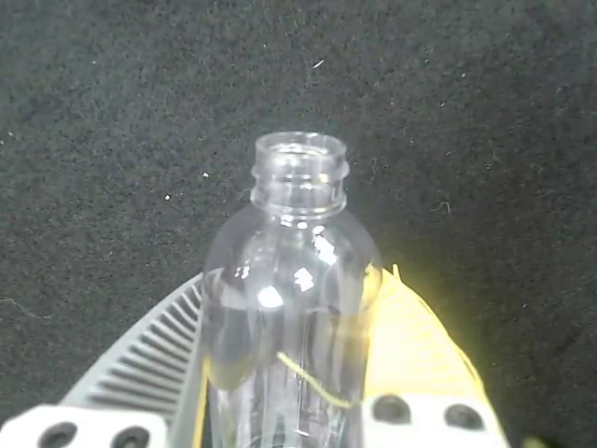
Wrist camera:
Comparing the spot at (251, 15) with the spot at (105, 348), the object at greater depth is the spot at (105, 348).
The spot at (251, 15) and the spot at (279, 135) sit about 4 cm from each other.
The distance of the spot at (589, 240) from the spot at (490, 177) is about 4 cm.
